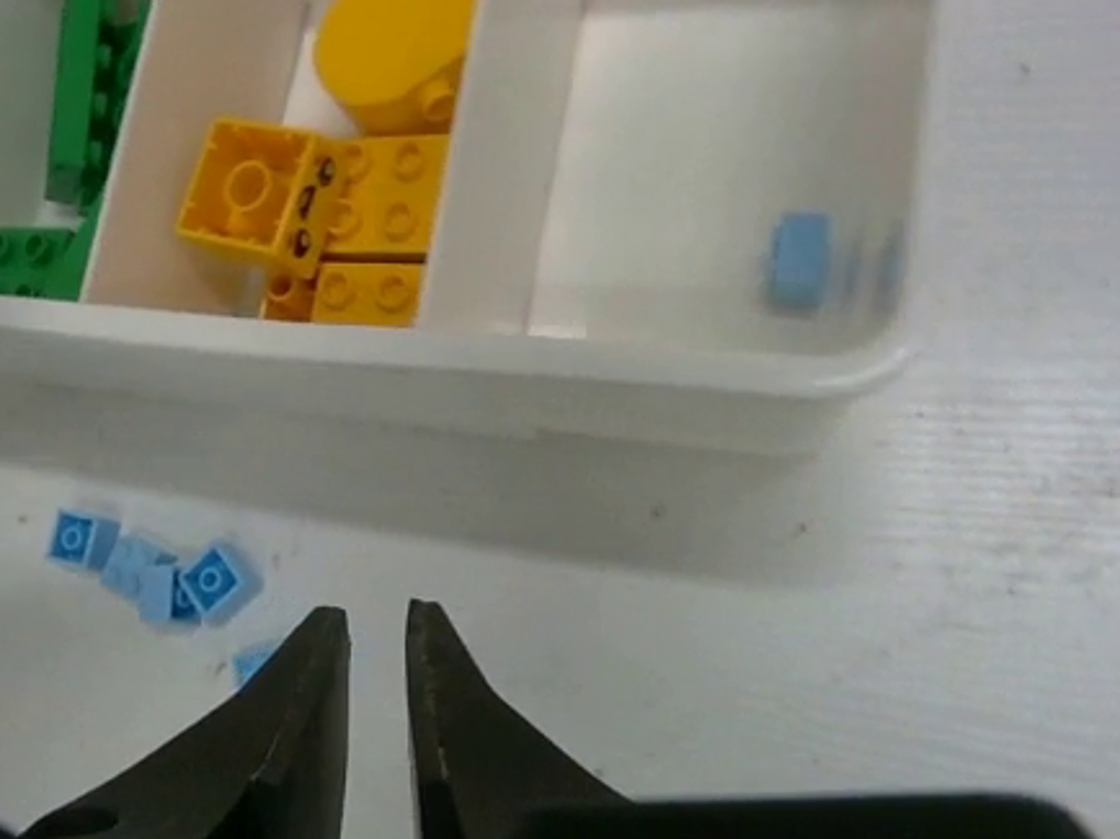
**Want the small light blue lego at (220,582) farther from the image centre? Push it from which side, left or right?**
right

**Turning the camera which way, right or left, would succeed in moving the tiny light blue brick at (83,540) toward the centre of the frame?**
left

